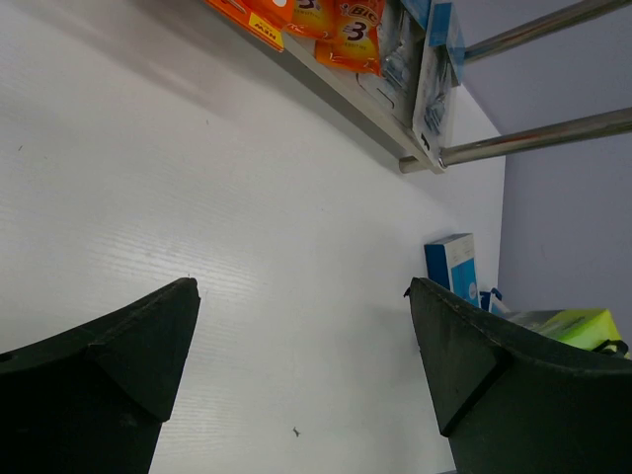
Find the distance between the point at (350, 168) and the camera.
Looks like 48.7 centimetres.
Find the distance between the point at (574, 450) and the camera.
Looks like 6.0 centimetres.
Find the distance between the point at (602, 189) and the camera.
Looks like 78.0 centimetres.
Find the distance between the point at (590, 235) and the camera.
Looks like 77.0 centimetres.
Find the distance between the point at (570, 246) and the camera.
Looks like 78.9 centimetres.
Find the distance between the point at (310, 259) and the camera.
Looks like 43.0 centimetres.
